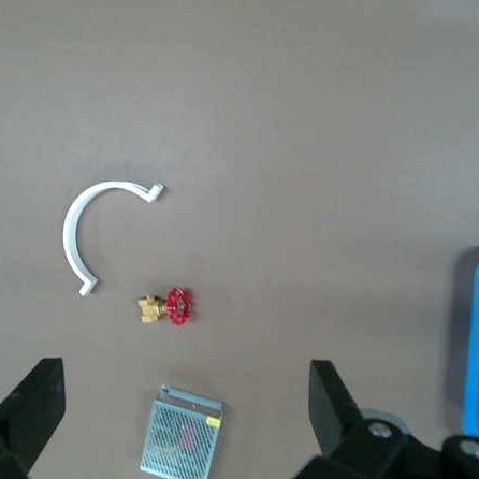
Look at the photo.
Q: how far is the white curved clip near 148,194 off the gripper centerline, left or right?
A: About 8.0 cm left, I think.
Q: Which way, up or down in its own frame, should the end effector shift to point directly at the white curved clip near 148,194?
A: The gripper should go up.
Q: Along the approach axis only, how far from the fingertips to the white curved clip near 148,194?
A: 42.7 cm from the fingertips.
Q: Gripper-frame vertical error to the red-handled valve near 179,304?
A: The gripper should go 8.2 cm down.
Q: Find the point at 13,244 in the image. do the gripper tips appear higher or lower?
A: The gripper tips are lower in the image.
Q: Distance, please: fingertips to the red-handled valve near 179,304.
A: My estimate: 41.5 cm.
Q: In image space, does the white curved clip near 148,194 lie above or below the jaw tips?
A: In the camera image, the white curved clip near 148,194 is above the jaw tips.
